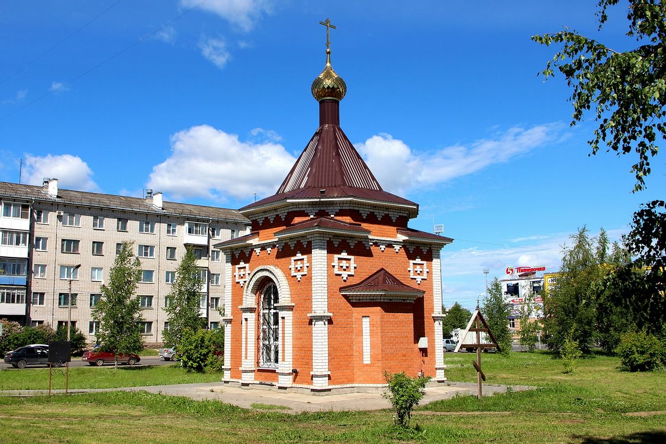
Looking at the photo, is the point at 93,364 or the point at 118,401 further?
the point at 93,364

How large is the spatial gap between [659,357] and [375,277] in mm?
13085

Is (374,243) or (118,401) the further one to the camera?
(374,243)

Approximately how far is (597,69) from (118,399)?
14221 mm

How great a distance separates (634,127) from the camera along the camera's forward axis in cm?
640

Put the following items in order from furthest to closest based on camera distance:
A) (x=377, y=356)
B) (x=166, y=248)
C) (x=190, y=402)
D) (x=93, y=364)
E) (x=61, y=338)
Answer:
1. (x=166, y=248)
2. (x=61, y=338)
3. (x=93, y=364)
4. (x=377, y=356)
5. (x=190, y=402)

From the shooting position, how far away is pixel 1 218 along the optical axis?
41406mm

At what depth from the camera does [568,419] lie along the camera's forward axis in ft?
39.6

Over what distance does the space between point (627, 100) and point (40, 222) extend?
4481 cm

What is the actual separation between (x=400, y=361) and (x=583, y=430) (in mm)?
7461

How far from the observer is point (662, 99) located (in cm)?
622

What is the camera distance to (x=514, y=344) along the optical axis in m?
69.5

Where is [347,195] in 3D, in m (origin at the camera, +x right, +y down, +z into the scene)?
(0.47, -0.85, 18.72)

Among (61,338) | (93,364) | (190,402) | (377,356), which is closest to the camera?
(190,402)

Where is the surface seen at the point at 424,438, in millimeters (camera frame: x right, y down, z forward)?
(1543, 3662, 9992)

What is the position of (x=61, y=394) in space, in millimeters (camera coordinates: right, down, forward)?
(-7901, 5029, 17203)

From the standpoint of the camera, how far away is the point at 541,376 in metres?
23.8

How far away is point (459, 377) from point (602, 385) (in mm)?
5392

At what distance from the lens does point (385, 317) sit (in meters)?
17.7

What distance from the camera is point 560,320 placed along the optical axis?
34312 mm

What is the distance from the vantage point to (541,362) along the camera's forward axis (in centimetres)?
3114

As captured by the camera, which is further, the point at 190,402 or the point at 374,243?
the point at 374,243

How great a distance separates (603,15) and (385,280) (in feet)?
40.3
